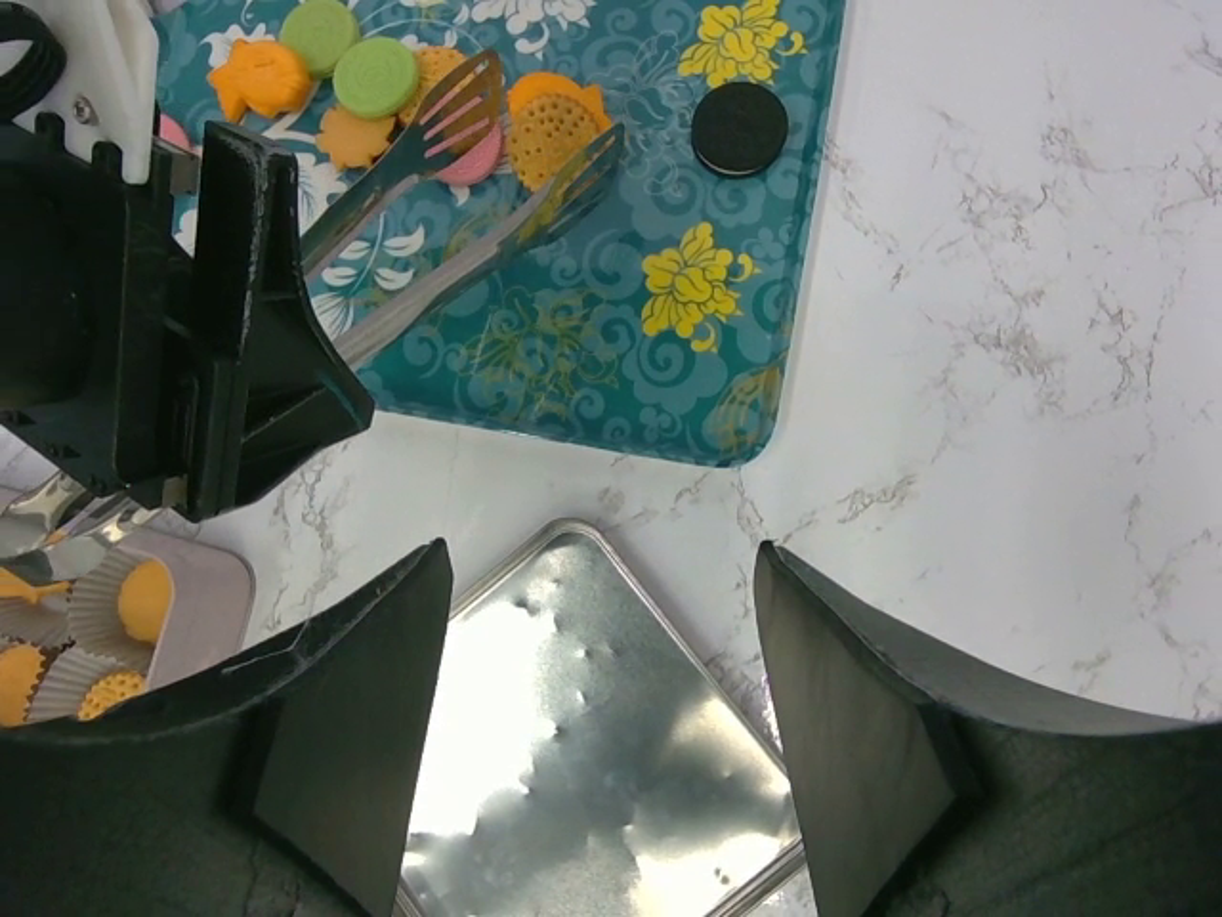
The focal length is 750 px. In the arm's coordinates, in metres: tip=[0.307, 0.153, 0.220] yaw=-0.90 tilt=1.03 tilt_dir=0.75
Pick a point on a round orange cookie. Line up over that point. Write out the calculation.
Round orange cookie: at (554, 128)
Where the gripper would land: (663, 575)
Gap right in the image: about -0.046 m
Gap up in the image: about 0.212 m
Image right, in the arm's axes = (cos(yaw), sin(yaw)) = (cos(-0.90), sin(-0.90)) = (0.622, -0.783)
Image up, in the arm's axes = (-sin(yaw), cos(yaw)) = (0.783, 0.622)
Move = gap right * image right + gap up * image up = -0.046 * (0.622, -0.783) + 0.212 * (0.783, 0.622) = (0.137, 0.168) m
Goal = tip + move = (0.307, 0.153) + (0.137, 0.168) = (0.444, 0.321) m
Distance to move = sqrt(0.137^2 + 0.168^2) = 0.217 m
Lined up before the move (within 0.02 m)? 0.217 >= 0.02, so no
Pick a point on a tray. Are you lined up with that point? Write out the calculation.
Tray: at (548, 352)
Where the gripper would land: (663, 575)
Gap right in the image: about -0.054 m
Gap up in the image: about 0.108 m
Image right, in the arm's axes = (cos(yaw), sin(yaw)) = (cos(-0.90), sin(-0.90)) = (0.622, -0.783)
Image up, in the arm's axes = (-sin(yaw), cos(yaw)) = (0.783, 0.622)
Move = gap right * image right + gap up * image up = -0.054 * (0.622, -0.783) + 0.108 * (0.783, 0.622) = (0.051, 0.109) m
Goal = tip + move = (0.307, 0.153) + (0.051, 0.109) = (0.358, 0.262) m
Distance to move = sqrt(0.051^2 + 0.109^2) = 0.120 m
Lined up (within 0.02 m)? 0.120 >= 0.02, so no
